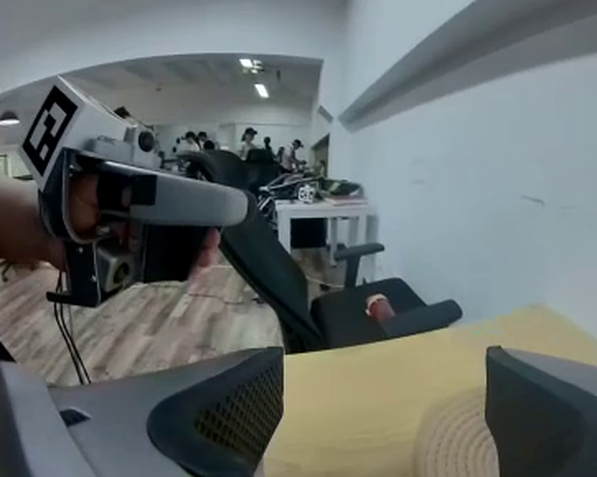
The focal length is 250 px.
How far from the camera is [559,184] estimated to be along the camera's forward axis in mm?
330

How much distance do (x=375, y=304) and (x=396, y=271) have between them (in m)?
0.459

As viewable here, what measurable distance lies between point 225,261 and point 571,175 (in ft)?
8.556

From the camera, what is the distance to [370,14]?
119.1 centimetres

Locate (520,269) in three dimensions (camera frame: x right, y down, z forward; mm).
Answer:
(545, 88, 464)

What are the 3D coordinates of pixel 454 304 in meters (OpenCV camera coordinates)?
(0.424, 0.195, 0.598)

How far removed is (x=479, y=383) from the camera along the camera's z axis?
0.887 ft

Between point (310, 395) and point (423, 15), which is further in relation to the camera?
point (423, 15)

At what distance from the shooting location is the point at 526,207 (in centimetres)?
43.2

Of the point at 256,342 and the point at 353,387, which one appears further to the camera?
the point at 256,342

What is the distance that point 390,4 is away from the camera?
2.871 ft

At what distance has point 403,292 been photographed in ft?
3.343

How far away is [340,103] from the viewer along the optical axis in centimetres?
203.9

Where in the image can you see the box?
(454, 471)

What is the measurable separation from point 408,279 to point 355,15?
2.029 m

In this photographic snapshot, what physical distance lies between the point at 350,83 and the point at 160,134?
3348 mm

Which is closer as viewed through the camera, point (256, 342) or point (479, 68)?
point (479, 68)

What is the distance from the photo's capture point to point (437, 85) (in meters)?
0.781
